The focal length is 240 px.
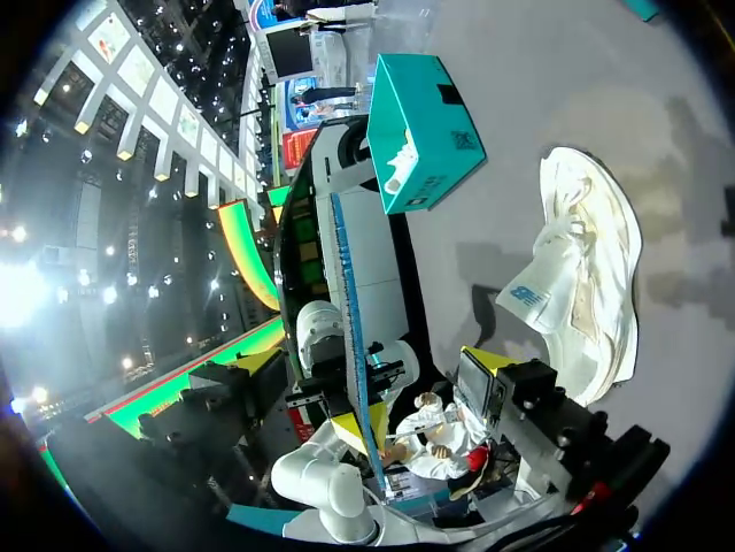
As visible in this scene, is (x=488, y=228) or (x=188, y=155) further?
(x=188, y=155)

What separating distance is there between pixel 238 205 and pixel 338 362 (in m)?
7.12

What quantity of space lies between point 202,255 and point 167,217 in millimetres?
1569

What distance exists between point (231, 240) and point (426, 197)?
6.86m

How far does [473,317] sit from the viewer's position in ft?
1.88

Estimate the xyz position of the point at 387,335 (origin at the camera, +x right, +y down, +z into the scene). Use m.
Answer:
(0.162, 0.759, 2.547)

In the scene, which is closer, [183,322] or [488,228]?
[488,228]

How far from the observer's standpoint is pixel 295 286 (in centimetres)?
264.1

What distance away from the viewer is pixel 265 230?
20.722 feet

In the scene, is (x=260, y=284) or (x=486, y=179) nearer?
(x=486, y=179)

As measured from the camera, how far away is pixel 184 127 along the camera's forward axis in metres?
4.44

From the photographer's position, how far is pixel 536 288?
0.543 ft

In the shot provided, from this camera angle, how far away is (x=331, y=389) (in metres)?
0.23

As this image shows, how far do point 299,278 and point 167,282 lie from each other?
4.16m

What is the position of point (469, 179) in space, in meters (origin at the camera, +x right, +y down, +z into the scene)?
(0.205, -0.179, 0.467)

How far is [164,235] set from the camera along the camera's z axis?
4.17 metres

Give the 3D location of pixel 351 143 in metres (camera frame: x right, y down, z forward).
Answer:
(-0.250, -1.476, 2.704)

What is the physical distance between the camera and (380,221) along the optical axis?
2.68m

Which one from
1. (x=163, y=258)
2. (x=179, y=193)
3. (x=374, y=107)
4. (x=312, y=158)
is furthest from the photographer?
(x=179, y=193)

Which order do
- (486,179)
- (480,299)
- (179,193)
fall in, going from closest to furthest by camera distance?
(486,179), (480,299), (179,193)

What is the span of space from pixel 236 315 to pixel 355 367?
7669mm

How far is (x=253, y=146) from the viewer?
22.476ft

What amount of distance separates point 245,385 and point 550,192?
29.1 cm
